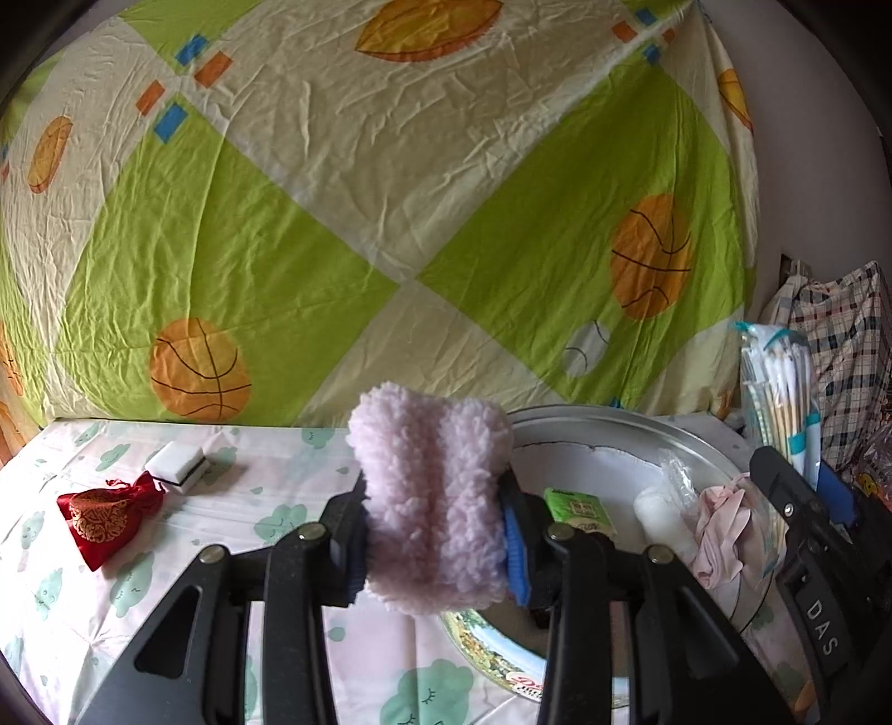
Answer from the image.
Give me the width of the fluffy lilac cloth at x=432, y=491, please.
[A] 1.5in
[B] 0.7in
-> [A] 1.5in
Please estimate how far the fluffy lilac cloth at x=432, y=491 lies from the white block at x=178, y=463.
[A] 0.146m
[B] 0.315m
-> [B] 0.315m
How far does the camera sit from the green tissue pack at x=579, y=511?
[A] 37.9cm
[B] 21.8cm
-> [B] 21.8cm
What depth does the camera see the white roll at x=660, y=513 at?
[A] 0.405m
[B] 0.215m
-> [B] 0.215m
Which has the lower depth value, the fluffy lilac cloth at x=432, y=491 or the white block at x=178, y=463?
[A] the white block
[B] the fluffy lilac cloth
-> [B] the fluffy lilac cloth
